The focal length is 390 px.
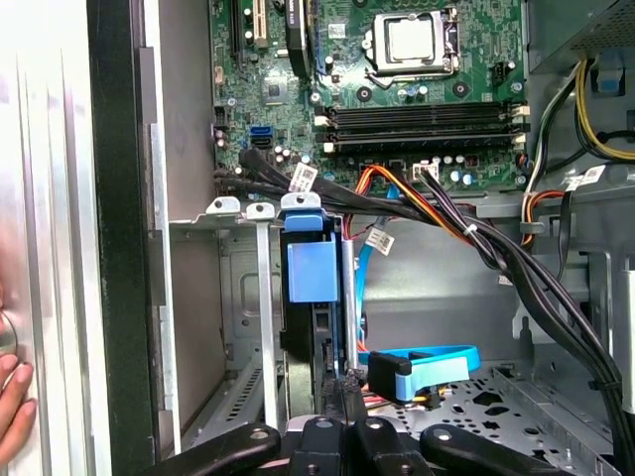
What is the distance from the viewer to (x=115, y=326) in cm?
15.8

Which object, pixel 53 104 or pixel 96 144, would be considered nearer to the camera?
pixel 96 144

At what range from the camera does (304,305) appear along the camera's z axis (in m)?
0.175

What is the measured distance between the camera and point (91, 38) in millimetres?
155

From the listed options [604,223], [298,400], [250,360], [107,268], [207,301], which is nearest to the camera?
[107,268]

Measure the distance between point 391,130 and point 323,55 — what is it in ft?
0.263

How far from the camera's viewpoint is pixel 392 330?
1.072 ft

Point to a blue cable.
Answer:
[421, 361]

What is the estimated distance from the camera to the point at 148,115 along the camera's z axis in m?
0.160

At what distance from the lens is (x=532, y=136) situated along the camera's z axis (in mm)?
308

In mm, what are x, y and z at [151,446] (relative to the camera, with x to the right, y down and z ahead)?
(-68, 83, 158)

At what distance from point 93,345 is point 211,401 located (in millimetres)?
152

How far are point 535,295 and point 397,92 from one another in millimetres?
183

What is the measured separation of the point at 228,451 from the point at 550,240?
25.9cm

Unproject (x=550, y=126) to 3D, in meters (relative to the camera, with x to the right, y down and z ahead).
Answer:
(0.178, -0.089, 0.298)

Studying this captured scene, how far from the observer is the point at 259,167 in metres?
0.255

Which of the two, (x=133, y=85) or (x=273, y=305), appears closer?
(x=133, y=85)

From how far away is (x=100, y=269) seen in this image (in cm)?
15.8
